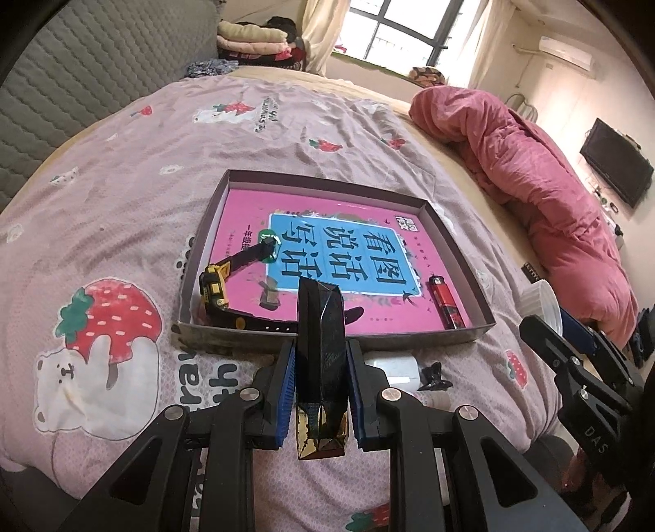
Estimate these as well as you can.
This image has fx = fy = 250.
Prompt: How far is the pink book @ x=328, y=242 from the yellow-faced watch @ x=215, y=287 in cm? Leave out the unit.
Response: 14.7

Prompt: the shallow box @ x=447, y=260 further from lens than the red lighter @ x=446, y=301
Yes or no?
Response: yes

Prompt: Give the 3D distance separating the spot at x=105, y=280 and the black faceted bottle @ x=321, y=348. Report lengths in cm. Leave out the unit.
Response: 21.4

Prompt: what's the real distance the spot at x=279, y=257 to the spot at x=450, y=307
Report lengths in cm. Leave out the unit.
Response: 18.7

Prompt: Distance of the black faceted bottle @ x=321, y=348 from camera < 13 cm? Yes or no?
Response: yes

